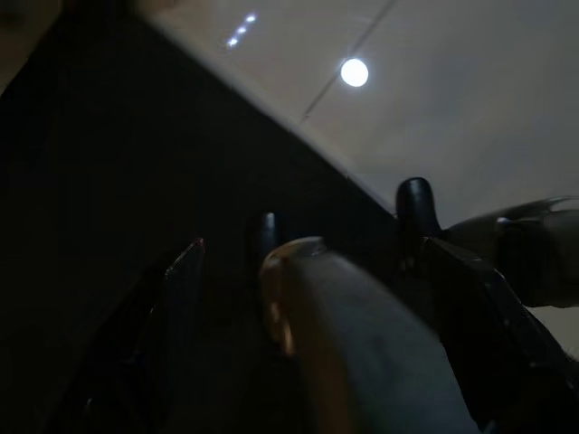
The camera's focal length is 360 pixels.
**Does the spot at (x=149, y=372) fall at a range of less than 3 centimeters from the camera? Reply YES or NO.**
NO

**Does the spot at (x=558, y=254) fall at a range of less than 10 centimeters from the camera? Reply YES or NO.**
NO

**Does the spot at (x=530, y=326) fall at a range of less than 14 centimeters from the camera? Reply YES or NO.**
YES

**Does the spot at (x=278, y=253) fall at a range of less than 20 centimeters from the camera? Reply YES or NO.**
NO

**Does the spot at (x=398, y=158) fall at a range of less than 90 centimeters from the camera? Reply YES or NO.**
YES

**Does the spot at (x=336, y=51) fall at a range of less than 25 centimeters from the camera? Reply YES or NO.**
NO

